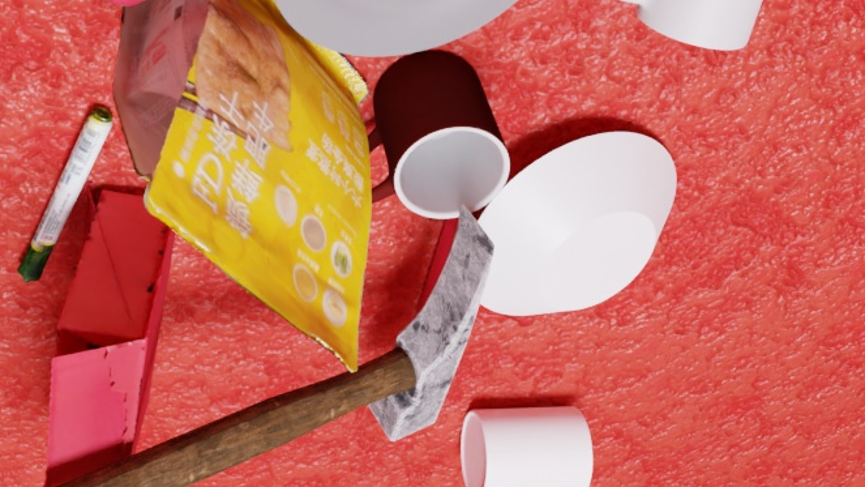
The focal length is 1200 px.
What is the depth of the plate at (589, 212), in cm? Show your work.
Edges: (478, 220), (666, 220)
True span parallel to the image plane: about 13.4 cm
Apparent span = 666 - 478 = 188 px
Depth = focal length * true span / apparent span = 1200 * 13.4 / 188 = 85.5 cm
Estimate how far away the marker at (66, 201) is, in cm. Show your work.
Edges: (106, 108), (23, 279)
True span parallel to the image plane: about 12.3 cm
Apparent span = sqrt((106 - 23)^2 + (279 - 108)^2) = 190 px
Depth = focal length * true span / apparent span = 1200 * 12.3 / 190 = 77.7 cm
